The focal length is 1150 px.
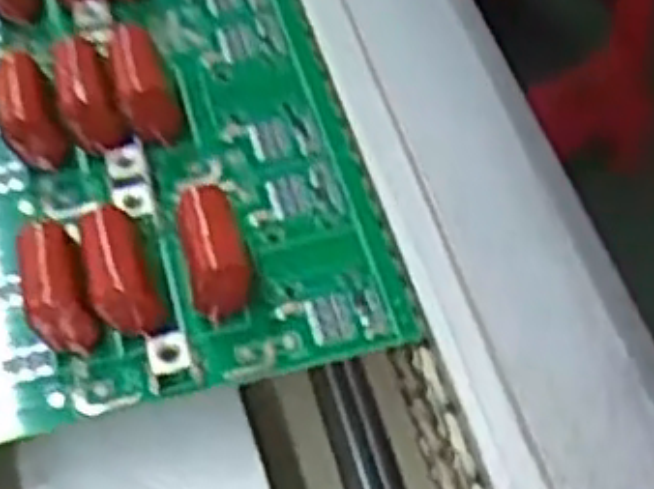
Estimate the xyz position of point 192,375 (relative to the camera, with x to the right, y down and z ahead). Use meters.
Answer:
(-0.033, 0.032, 0.276)

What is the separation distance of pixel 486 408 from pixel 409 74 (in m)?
0.104

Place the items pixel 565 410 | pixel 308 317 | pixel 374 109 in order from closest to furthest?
pixel 565 410, pixel 308 317, pixel 374 109

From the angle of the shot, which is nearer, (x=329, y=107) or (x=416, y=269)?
(x=416, y=269)

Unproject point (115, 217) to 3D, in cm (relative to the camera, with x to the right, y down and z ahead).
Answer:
(-5.3, -0.7, 28.4)

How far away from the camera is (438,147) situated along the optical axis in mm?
311

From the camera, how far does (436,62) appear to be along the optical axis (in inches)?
12.79

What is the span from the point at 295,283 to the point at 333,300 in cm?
1.2

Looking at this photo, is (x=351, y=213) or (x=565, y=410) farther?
(x=351, y=213)

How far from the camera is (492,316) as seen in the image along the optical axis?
284mm

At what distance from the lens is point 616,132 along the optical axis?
1.423 metres

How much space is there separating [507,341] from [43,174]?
137 mm

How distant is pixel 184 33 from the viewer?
1.155ft

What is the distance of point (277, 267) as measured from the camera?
0.984 feet

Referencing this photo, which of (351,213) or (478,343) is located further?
(351,213)

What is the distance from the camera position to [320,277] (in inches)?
11.70

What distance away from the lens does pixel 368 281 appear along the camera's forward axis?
296mm

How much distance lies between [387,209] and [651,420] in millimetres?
88

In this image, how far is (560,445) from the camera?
0.846 feet

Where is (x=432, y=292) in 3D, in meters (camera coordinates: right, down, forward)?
(0.026, 0.012, 0.291)

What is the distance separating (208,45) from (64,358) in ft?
0.376

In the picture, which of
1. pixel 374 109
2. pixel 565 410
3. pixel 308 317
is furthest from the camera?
pixel 374 109
